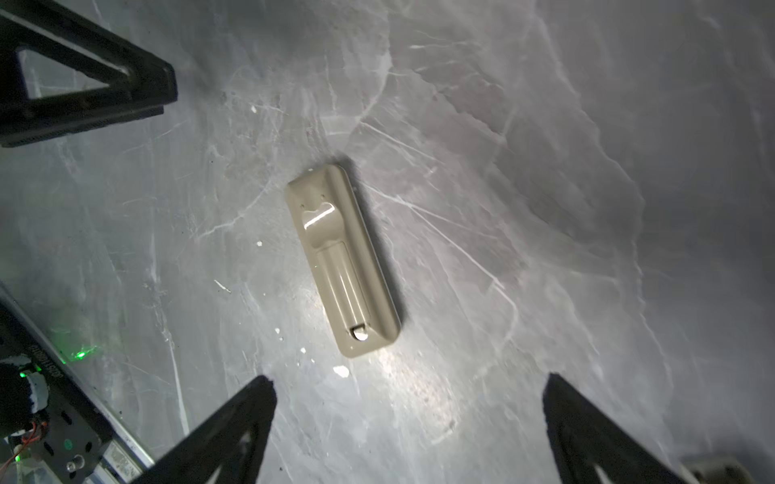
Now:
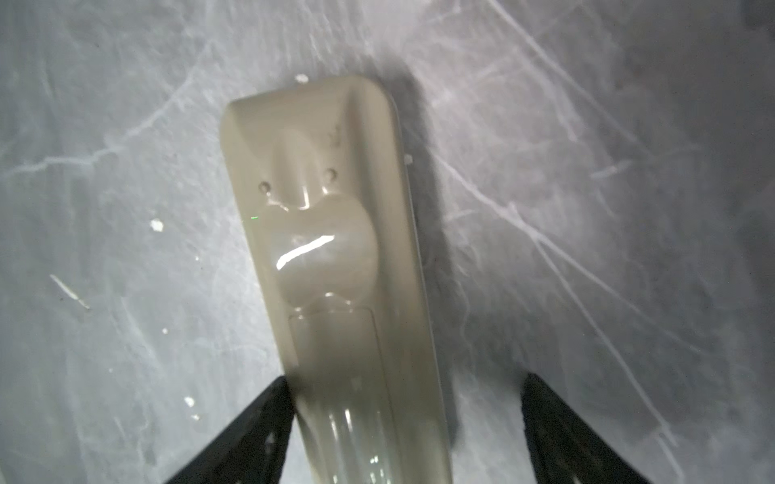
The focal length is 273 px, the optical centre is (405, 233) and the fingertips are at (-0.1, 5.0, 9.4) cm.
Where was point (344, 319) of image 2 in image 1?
[334, 249]
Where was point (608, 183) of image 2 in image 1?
[431, 177]
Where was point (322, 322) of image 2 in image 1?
[327, 253]
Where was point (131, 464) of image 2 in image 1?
[250, 378]
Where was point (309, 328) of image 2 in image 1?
[322, 256]
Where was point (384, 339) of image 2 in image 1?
[350, 252]
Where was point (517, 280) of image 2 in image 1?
[409, 226]
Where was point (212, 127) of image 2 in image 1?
[279, 196]
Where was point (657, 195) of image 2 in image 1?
[451, 176]
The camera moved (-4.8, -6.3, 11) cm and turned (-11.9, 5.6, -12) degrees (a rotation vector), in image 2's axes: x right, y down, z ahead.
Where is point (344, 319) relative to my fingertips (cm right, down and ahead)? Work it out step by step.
In image 1: (334, 249)
Lens distortion: small
Corrected for the turn = (334, 249) rotated by (11.9, -5.6, 12) degrees = (308, 173)
Disparity in y = 173 - 319 = -146 px
Pixels from centre = 173 - 233 = -60 px
Depth = (focal length · move down - pixels from centre · move ahead) / disparity = (273 · (-6.3) - (-60) · 11) / (-146) = (-1719.9 - (-660)) / (-146) = -1059.9 / (-146) = 7.3 cm
Right of the camera = (x - centre x) · depth / focal length = (344 - 405) · 7.3 / 273 = -1.6 cm
Down from the camera = (y - centre y) · depth / focal length = (319 - 233) · 7.3 / 273 = 2.3 cm
Offset = (right, down, depth) - fingertips = (-1.6, 2.3, 7.3) - (-0.1, 5.0, 9.4) = (-1.5, -2.7, -2.1) cm
If I closed now, would that point be between the fingertips? no
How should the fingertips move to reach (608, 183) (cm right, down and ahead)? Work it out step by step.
In image 1: (431, 177)
Lens distortion: small
Corrected for the turn = (431, 177) rotated by (11.9, -5.6, 12) degrees = (423, 120)
Disparity in x = 423 - 608 = -185 px
Pixels from centre = 423 - 405 = 18 px
Depth = (focal length · move right - pixels from centre · move ahead) / disparity = (273 · (-4.8) - 18 · 11) / (-185) = (-1310.4 - 198) / (-185) = -1508.4 / (-185) = 8.2 cm
Right of the camera = (x - centre x) · depth / focal length = (608 - 405) · 8.2 / 273 = 6.1 cm
Down from the camera = (y - centre y) · depth / focal length = (183 - 233) · 8.2 / 273 = -1.5 cm
Offset = (right, down, depth) - fingertips = (6.1, -1.5, 8.2) - (-0.1, 5.0, 9.4) = (6.2, -6.5, -1.2) cm
If I closed now, would that point be between the fingertips? no
